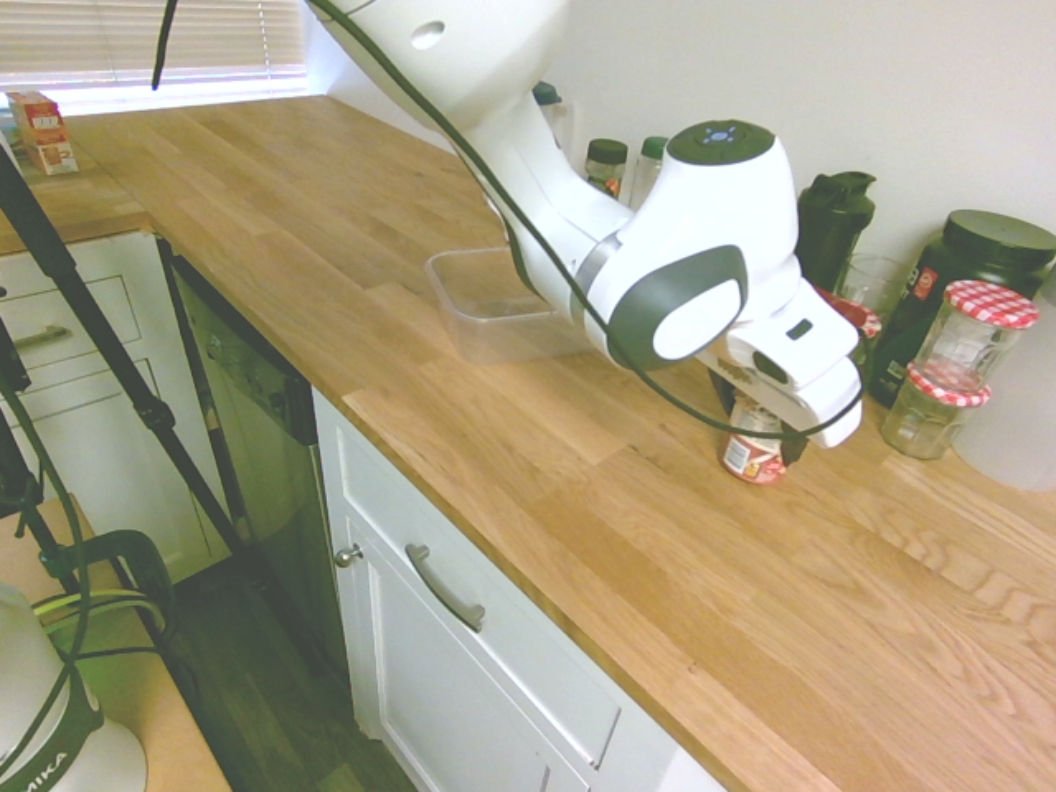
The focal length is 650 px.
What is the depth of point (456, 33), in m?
0.262
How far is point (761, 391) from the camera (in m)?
0.554
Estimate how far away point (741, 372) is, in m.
0.564
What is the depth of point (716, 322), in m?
0.431
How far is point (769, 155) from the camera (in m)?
0.400
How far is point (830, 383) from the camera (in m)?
0.481
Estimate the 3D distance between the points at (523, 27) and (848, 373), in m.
0.350
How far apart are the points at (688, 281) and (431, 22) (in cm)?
21.8
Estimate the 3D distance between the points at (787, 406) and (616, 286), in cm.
21.1
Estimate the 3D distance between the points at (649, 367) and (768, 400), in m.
0.169
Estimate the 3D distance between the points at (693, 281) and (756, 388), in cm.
19.1
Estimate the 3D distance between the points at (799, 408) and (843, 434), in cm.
3.9
